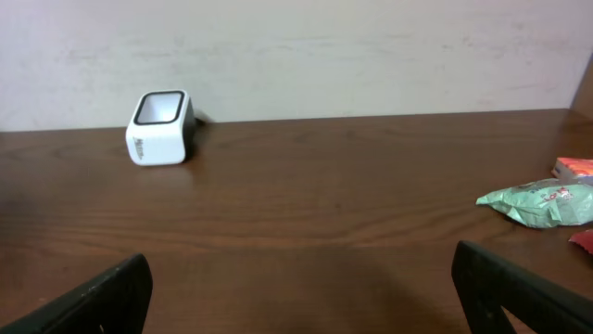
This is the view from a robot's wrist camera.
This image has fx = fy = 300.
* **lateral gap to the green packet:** 25.9 cm right
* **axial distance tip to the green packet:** 19.3 cm
